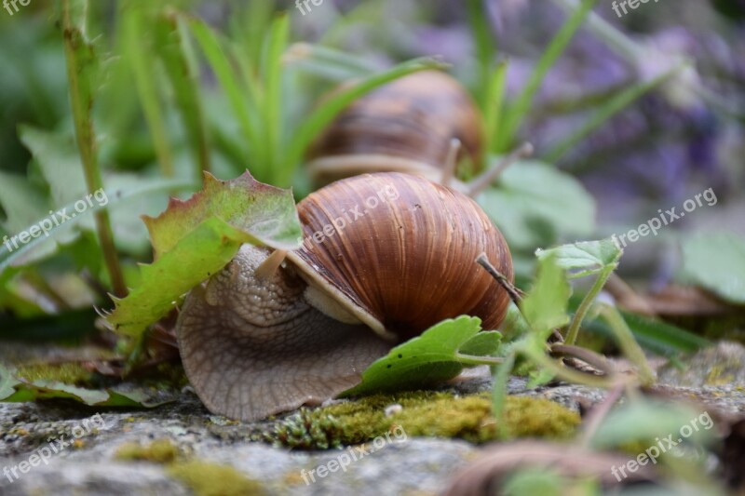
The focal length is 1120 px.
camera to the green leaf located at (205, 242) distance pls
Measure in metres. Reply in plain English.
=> 0.18 metres, roughly.
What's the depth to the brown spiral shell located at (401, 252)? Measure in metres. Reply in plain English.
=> Somewhere near 0.19 metres.
